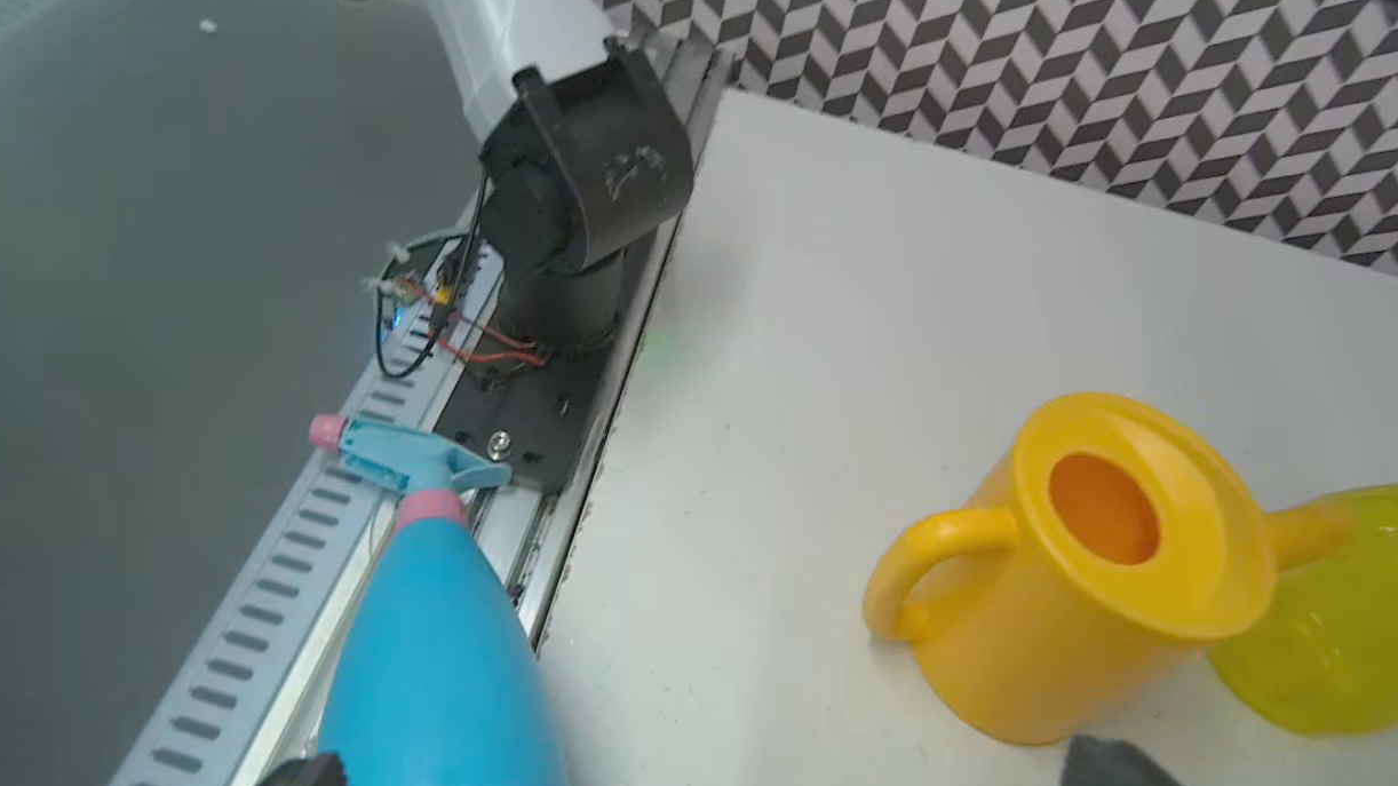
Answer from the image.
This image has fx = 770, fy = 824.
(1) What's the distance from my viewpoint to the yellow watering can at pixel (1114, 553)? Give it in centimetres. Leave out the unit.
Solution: 29.6
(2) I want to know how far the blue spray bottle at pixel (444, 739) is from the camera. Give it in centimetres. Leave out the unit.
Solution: 24.2
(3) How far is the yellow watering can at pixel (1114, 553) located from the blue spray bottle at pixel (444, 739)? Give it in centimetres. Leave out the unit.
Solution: 25.4
